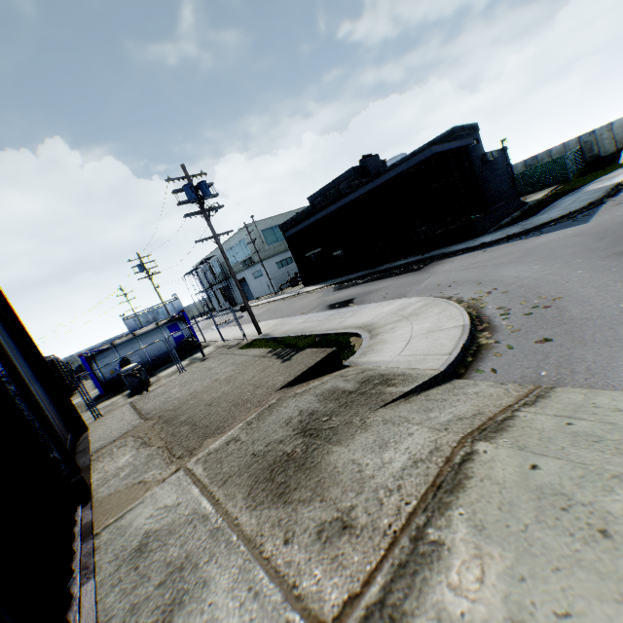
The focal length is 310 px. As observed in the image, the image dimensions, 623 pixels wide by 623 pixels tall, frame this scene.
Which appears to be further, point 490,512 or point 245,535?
point 245,535

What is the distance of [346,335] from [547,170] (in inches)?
1232

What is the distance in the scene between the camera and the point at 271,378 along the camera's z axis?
27.1 feet

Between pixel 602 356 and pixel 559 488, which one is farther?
pixel 602 356

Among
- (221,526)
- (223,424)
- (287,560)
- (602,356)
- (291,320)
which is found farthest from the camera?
(291,320)

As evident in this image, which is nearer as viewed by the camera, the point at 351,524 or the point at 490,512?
the point at 490,512

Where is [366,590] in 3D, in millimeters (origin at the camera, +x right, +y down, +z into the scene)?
(433, 2195, 2451)

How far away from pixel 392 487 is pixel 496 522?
3.30 feet

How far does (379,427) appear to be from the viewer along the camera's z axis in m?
4.35

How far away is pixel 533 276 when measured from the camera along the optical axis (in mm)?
9492

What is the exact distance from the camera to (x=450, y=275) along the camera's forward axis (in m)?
13.8

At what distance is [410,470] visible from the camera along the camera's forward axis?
11.2ft

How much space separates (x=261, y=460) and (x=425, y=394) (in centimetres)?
291

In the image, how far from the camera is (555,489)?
2.60m

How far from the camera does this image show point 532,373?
17.2 ft

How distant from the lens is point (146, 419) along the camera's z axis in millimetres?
9359

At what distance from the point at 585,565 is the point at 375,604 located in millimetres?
1457

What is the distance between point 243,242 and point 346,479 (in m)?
43.6

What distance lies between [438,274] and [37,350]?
53.1 ft

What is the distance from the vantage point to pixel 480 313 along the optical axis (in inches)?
334

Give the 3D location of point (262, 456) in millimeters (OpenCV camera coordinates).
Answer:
(-769, 2262, 4875)

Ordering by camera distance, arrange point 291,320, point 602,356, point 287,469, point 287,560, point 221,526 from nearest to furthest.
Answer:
point 287,560, point 221,526, point 287,469, point 602,356, point 291,320

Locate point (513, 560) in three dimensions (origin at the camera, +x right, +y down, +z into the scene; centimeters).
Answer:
(146, 179, 225)
